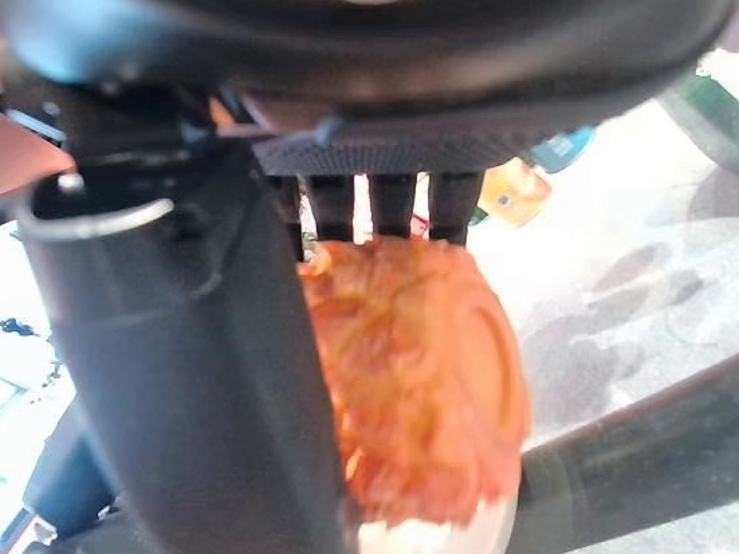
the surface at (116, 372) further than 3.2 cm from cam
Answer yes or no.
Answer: Yes.
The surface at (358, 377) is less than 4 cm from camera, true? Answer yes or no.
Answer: No.
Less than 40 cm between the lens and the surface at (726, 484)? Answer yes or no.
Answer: Yes.
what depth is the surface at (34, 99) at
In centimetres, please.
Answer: The surface at (34, 99) has a depth from the camera of 4.8 cm.
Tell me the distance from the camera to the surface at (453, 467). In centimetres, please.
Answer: The z-distance from the camera to the surface at (453, 467) is 8.3 cm.
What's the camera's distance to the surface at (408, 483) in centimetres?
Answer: From where the picture was taken, the surface at (408, 483) is about 8.3 cm away.
